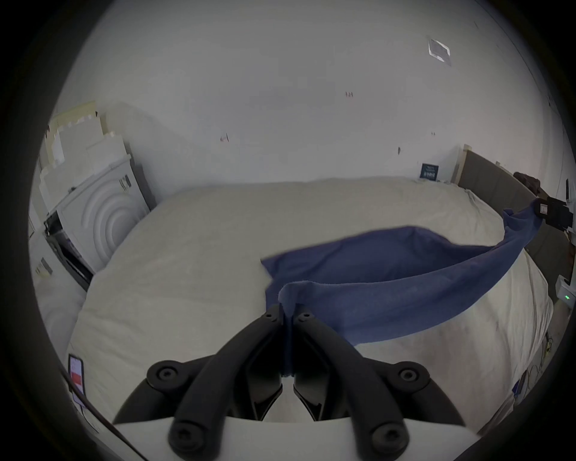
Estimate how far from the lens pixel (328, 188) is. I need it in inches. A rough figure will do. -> 30 in.
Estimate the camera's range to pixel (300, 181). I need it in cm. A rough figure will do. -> 92 cm.
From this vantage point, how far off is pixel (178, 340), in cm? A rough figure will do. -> 26 cm.
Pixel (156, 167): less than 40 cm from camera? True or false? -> False.
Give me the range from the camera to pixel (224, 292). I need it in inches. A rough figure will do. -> 14 in.
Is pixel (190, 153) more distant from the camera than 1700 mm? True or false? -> False.
